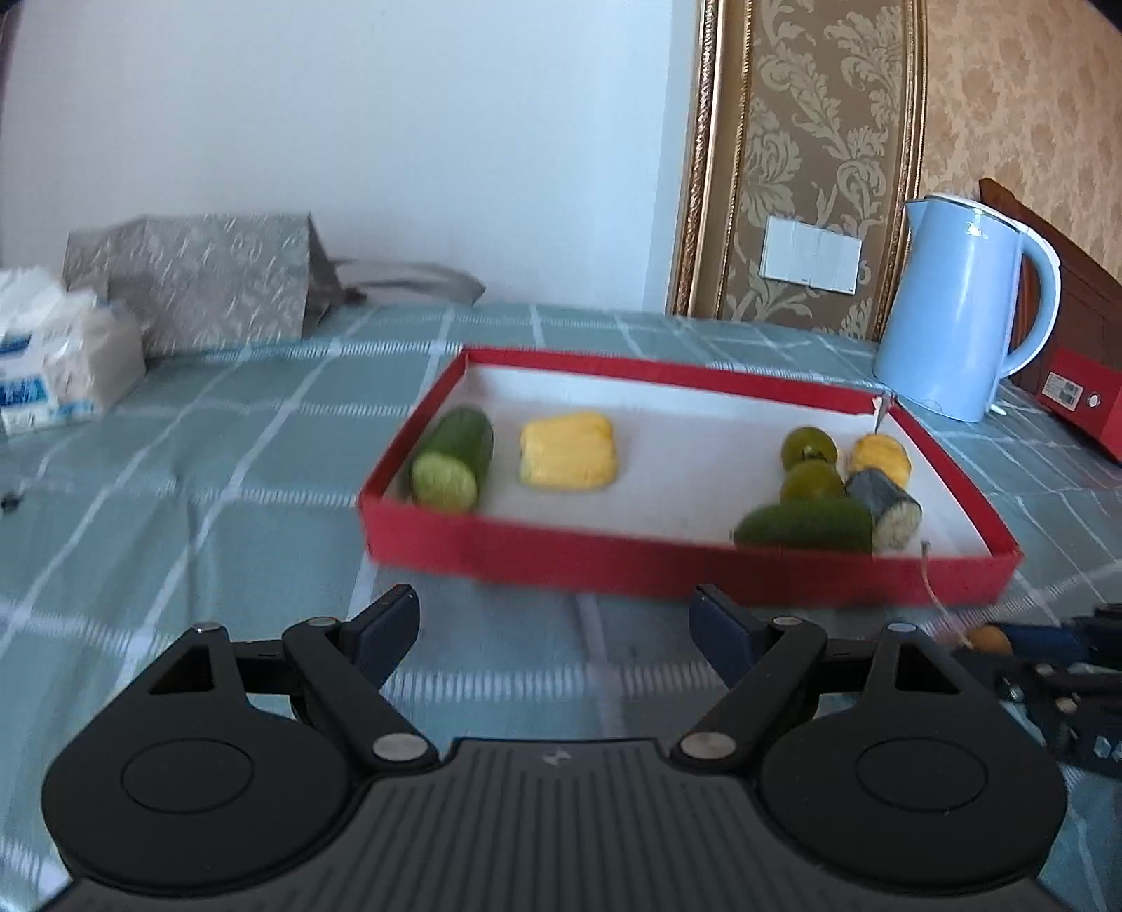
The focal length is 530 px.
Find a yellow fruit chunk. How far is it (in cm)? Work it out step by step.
Position in the image: (566, 451)
Endpoints: (521, 450), (615, 450)
Span in pixels = 615 − 521 = 94 px
True span ≈ 4.6 cm
Depth = focal length × true span ÷ span in pixels = 530 × 4.6 ÷ 94 = 25.9 cm
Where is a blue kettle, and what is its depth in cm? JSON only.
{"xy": [944, 353], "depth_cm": 42.1}
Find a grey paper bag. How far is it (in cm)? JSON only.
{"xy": [204, 283], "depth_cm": 37.5}
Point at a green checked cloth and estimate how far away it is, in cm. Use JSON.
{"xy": [208, 498], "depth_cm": 22.9}
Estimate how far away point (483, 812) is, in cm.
4.8
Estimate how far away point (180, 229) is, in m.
0.35
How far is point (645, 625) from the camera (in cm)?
19.3
